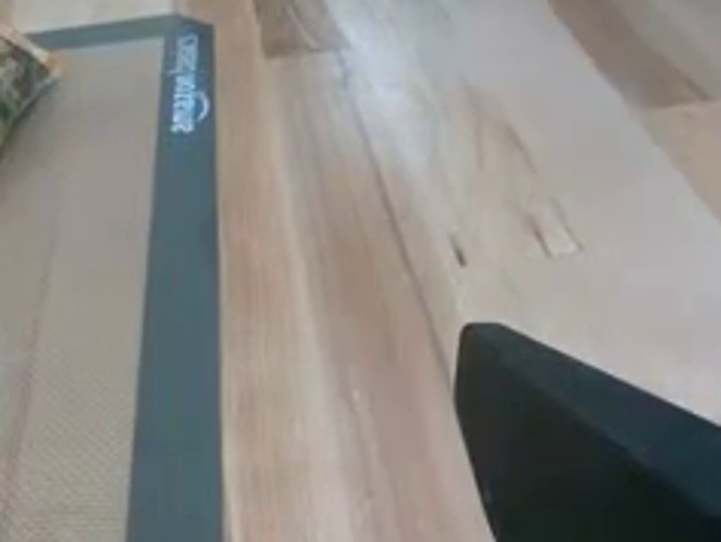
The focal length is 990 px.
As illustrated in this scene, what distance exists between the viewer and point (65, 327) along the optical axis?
313mm

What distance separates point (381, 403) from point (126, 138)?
18.0cm

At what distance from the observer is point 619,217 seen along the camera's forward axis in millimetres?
351

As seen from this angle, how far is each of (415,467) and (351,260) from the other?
88 mm

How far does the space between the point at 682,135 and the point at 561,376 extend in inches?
12.26

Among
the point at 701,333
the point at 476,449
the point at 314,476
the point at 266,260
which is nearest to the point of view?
the point at 476,449

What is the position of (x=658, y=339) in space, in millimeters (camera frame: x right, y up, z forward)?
(81, -18, 306)

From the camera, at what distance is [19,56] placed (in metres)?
0.417

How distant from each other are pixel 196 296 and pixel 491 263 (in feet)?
0.312

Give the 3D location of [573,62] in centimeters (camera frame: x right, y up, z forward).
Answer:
(8.6, 8.8, 43.7)

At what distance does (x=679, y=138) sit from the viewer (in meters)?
0.387

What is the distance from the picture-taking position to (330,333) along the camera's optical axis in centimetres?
30.9

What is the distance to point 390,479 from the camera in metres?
0.266

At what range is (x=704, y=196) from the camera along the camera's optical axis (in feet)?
1.179

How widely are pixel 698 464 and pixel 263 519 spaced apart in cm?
18.9

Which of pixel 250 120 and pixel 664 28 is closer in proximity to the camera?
pixel 250 120

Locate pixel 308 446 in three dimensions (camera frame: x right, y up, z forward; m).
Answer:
(-0.015, -0.047, 0.275)

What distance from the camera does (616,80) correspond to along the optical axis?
0.423 metres

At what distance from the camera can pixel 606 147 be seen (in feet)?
1.263

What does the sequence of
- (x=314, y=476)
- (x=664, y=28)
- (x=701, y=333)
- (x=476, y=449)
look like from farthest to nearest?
(x=664, y=28) > (x=701, y=333) > (x=314, y=476) > (x=476, y=449)

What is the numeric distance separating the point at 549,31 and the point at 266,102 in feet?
0.431

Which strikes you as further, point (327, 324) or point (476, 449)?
point (327, 324)

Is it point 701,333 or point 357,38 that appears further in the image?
point 357,38
